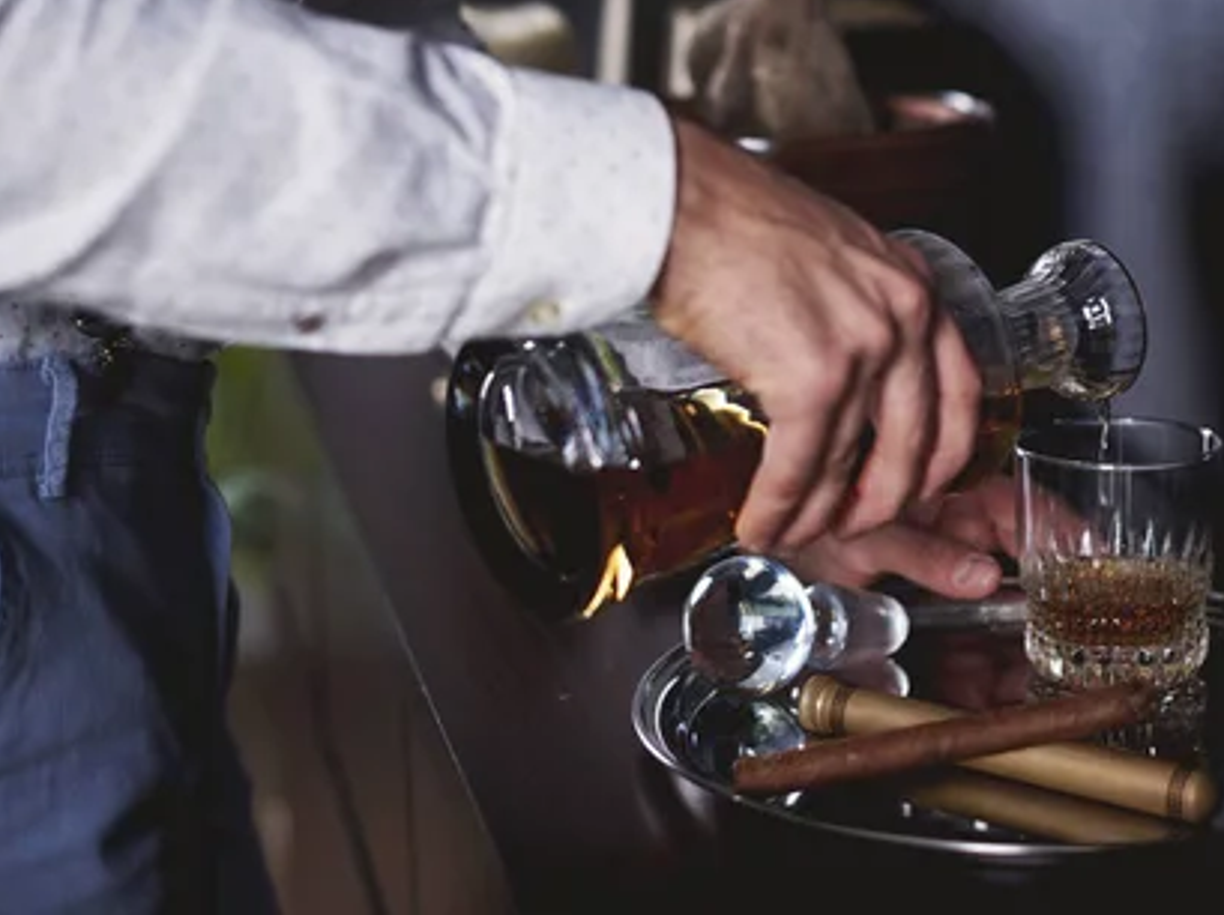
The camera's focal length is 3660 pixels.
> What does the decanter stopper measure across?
roughly 5cm
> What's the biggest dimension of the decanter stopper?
roughly 10cm
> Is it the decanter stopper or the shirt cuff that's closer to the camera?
the shirt cuff
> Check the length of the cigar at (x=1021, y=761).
roughly 17cm
